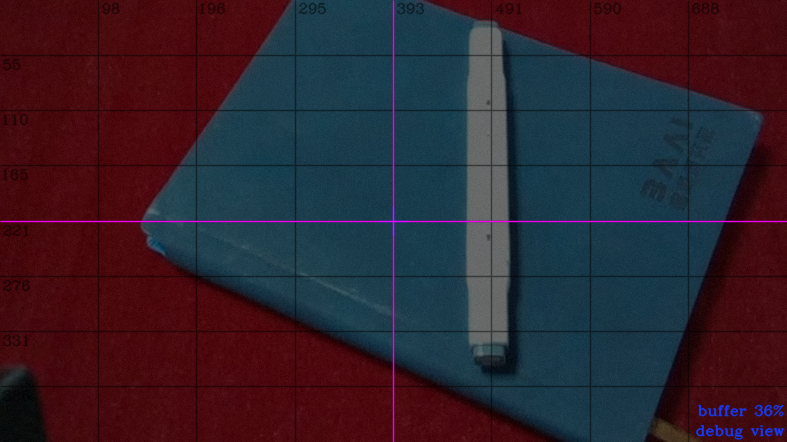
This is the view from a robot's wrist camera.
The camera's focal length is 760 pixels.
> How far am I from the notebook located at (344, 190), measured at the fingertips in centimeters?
26.3 cm
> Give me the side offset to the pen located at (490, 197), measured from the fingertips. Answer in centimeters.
4.3 cm right
